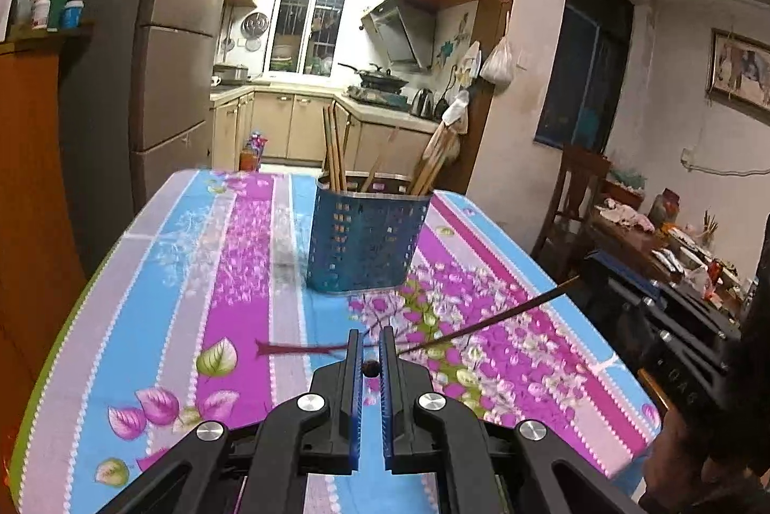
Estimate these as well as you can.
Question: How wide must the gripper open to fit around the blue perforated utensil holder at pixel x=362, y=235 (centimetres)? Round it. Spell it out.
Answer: Fourteen centimetres

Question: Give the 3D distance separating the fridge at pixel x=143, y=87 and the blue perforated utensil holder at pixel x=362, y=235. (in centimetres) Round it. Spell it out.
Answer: Seventy-five centimetres

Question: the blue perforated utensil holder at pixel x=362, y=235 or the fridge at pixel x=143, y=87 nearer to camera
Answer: The blue perforated utensil holder

